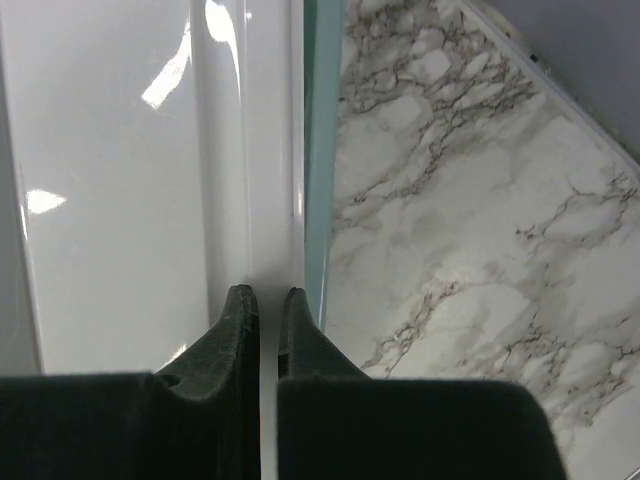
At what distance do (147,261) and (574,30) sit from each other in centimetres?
34.0

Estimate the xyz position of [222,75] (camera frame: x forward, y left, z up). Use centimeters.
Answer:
(13.2, 3.0, 5.1)

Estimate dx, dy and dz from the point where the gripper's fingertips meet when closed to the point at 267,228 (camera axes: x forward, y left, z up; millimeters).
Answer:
(-9, 1, 23)

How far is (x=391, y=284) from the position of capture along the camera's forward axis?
350mm

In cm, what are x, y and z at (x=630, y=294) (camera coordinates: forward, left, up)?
(34.9, -23.9, -4.2)

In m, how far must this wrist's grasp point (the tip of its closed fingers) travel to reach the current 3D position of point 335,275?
0.204

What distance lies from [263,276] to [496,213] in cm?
26.0

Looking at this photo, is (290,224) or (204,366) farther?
(290,224)

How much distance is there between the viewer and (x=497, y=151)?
0.345 m

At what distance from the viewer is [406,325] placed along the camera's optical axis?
35.2 cm

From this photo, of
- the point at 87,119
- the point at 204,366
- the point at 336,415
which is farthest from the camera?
the point at 87,119

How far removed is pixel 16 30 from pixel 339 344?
294 millimetres

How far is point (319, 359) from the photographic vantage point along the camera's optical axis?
85mm

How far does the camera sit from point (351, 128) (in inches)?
13.58

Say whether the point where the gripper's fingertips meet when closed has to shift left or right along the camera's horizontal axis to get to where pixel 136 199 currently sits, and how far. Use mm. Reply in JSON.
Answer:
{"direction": "left", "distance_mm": 42}

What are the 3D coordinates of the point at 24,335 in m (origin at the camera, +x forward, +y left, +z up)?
(0.138, 0.099, -0.032)

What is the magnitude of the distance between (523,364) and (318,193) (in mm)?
250

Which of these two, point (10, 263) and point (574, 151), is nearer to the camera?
point (10, 263)

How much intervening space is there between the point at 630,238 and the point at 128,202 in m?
0.367

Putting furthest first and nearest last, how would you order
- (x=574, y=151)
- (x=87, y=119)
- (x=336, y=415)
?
(x=574, y=151), (x=87, y=119), (x=336, y=415)

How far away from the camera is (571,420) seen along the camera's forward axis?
354mm

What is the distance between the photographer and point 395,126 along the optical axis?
0.345 m

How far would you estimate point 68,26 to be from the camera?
12.0 cm

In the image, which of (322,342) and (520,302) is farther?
(520,302)

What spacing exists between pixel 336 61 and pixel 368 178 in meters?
0.152

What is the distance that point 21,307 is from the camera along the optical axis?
0.135 meters

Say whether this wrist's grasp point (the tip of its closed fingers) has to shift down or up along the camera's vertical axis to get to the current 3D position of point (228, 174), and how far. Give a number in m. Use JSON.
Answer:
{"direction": "up", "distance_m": 0.041}
